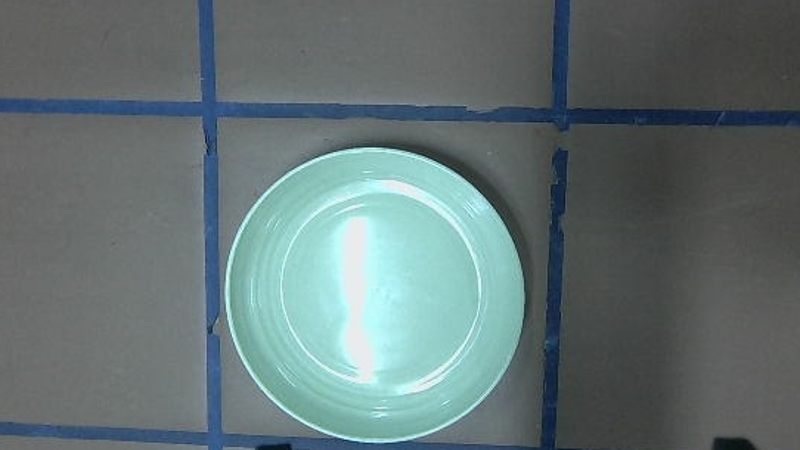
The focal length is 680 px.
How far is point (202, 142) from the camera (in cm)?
47.8
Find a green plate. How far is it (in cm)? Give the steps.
Pixel: (374, 313)
Endpoints: (225, 295), (524, 295)
Span in pixels = 524 − 225 = 299 px
Real span ≈ 20.7 cm
Distance = focal length × real span / span in pixels = 680 × 20.7 / 299 = 47.1 cm
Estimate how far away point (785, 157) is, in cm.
45.8
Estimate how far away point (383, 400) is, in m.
0.488
